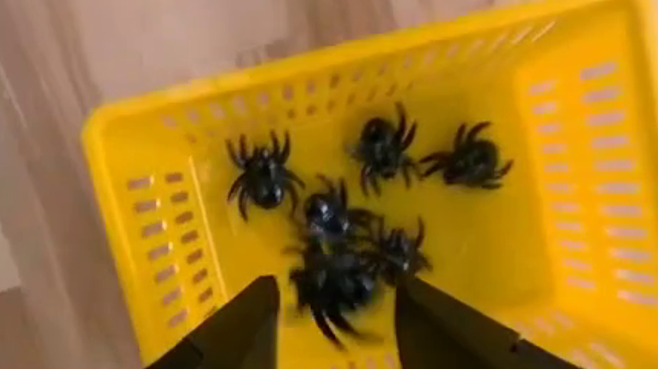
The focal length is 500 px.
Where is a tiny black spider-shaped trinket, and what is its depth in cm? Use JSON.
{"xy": [335, 219], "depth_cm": 18.5}
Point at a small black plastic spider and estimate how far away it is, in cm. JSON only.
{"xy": [467, 164], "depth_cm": 18.4}
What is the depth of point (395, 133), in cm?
18.3
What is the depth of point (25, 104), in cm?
18.3
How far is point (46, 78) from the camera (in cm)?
18.2
